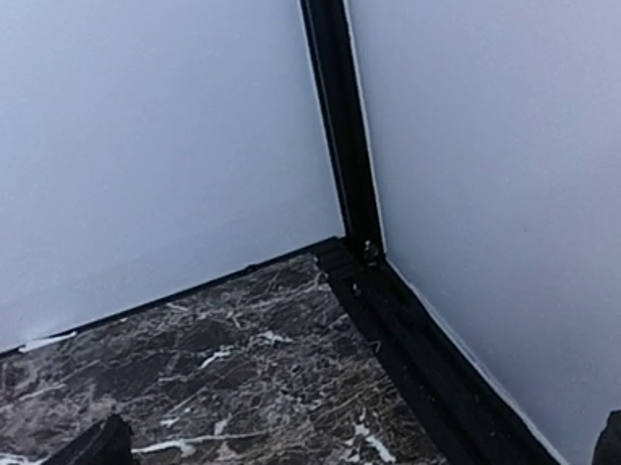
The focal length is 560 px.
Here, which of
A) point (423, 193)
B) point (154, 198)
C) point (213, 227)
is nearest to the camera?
point (423, 193)

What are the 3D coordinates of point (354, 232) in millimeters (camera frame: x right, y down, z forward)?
(43, 0, 549)

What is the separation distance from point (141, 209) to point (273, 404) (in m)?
0.219

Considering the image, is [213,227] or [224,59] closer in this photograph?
[224,59]

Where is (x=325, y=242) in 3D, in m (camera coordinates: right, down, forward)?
(0.015, 0.010, 0.561)

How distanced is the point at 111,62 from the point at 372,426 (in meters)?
0.342

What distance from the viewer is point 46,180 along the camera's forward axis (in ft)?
1.483

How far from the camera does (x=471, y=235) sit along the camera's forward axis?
0.362 meters

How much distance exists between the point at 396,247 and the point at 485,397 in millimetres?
183

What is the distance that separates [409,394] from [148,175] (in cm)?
28.8

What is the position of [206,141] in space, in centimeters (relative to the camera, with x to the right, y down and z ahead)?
(-9.3, -7.9, 48.4)

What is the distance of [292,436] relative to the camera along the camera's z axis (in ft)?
1.183

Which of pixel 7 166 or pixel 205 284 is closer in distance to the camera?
pixel 7 166

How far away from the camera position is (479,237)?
35.1cm

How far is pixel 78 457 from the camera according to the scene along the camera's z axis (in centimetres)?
8.2

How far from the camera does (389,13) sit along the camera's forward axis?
357 millimetres

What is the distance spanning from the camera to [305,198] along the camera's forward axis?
54.2cm

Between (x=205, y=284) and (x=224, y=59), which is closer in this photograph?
(x=224, y=59)

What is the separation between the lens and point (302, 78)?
483 mm

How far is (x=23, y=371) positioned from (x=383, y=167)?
38.0 cm

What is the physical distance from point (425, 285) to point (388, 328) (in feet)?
0.214

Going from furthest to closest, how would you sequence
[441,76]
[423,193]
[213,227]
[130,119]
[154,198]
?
[213,227] → [154,198] → [130,119] → [423,193] → [441,76]

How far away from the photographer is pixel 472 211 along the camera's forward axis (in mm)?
347
